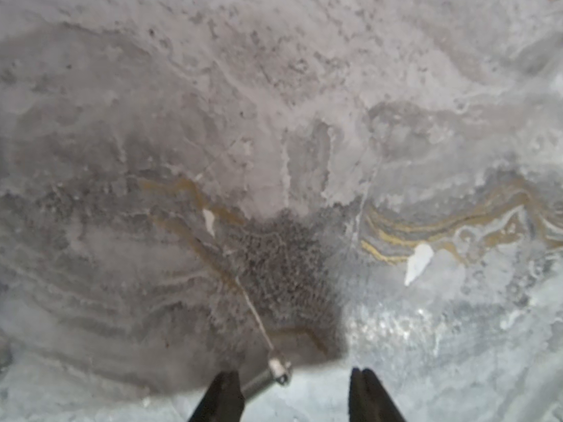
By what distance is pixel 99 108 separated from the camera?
0.275 feet

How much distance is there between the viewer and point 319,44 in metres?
0.084

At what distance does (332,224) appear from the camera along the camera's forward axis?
9.6 cm

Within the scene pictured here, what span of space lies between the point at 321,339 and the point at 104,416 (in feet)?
0.215

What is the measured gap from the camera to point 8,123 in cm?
8.3

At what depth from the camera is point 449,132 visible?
9.2cm

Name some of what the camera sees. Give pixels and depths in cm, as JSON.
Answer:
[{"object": "tiny silvery metal screws", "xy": [282, 375], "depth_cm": 10.6}, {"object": "grey marble-patterned desktop", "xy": [342, 33], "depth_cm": 8.4}]

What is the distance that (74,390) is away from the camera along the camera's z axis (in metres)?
0.101

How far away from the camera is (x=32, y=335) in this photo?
0.317 feet

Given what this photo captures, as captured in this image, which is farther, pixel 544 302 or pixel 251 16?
pixel 544 302

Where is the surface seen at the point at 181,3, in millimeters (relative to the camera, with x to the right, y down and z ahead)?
(-23, -46, 79)

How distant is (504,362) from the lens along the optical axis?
11.2 centimetres

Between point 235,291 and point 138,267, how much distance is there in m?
0.027

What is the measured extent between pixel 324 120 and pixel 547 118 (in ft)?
0.212

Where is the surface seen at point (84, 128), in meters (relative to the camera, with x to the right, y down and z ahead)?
(-0.048, -0.019, 0.085)

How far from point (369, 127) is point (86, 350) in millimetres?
96
